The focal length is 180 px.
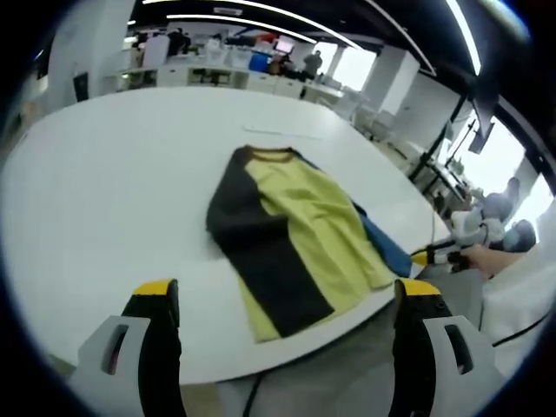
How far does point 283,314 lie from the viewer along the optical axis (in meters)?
0.207

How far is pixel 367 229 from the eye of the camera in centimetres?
35.5

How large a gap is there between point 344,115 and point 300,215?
244.6 cm

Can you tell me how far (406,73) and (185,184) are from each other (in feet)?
16.073

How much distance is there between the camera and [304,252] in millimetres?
290

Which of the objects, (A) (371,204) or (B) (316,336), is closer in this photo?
(B) (316,336)

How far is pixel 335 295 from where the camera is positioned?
0.816 feet

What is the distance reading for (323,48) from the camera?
441.7 centimetres

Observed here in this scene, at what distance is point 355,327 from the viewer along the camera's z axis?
0.236 meters

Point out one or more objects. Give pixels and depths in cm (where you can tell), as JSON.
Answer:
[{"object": "white table", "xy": [113, 191]}, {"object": "garment", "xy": [295, 234], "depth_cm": 30.6}]

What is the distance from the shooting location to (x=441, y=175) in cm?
66.4

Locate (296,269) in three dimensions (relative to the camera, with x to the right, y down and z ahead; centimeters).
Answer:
(1.7, 9.8, 26.2)

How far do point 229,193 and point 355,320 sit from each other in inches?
11.49

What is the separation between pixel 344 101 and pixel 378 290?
2.556m

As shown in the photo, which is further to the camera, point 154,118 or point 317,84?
point 317,84

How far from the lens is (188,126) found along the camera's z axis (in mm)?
468

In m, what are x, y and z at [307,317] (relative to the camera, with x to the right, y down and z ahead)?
(0.029, 0.152, 0.212)
